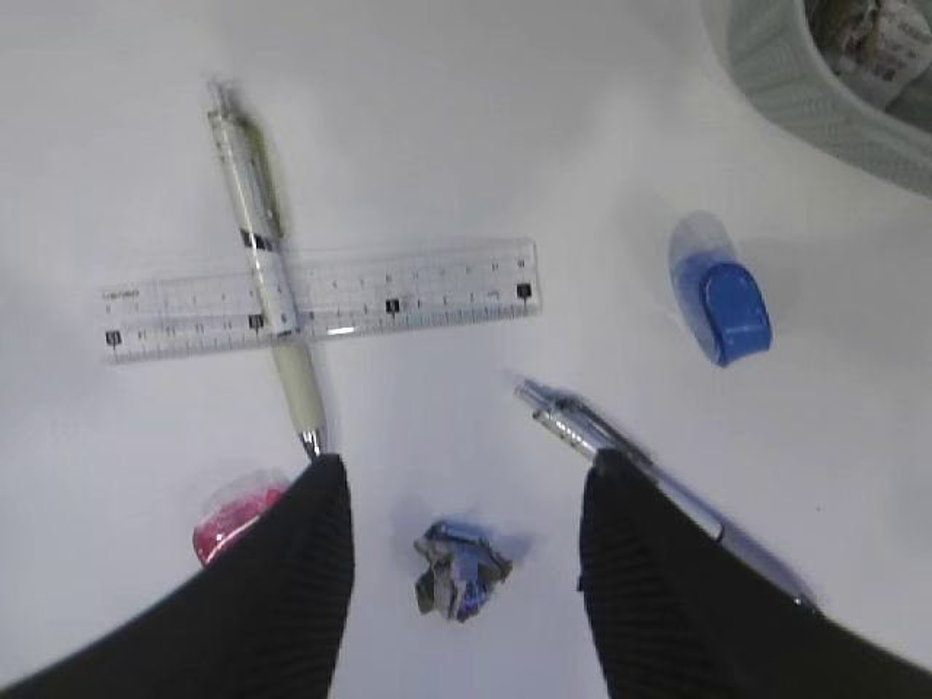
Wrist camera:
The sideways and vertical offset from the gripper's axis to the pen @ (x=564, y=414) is 41 millimeters to the right and 70 millimeters down.
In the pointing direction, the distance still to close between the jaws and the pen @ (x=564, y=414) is 131 millimeters.
